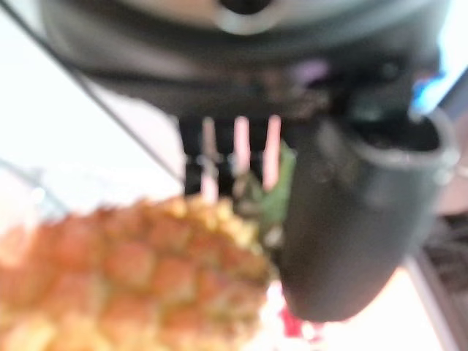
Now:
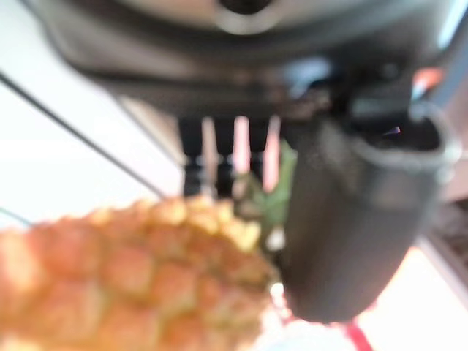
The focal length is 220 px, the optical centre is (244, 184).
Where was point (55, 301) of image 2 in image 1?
moved
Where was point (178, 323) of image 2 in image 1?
moved
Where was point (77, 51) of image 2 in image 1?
on the gripper
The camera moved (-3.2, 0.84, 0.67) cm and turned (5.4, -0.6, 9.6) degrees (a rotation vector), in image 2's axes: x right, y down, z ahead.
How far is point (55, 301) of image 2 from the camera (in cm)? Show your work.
Match in image 1: it moved, so can't triangulate
Depth ~ 6.6 cm
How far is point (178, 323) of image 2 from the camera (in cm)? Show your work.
Match in image 1: it moved, so can't triangulate
Depth ~ 7.9 cm
